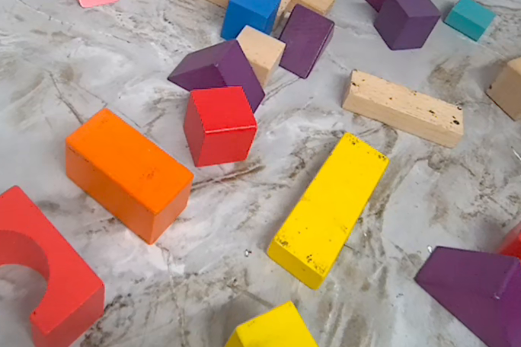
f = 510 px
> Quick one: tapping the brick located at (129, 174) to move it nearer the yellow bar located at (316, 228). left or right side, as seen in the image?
left
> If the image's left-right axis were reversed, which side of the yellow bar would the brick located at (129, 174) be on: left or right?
right
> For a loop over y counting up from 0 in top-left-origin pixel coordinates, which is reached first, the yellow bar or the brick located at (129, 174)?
the brick
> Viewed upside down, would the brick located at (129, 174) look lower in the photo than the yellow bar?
yes
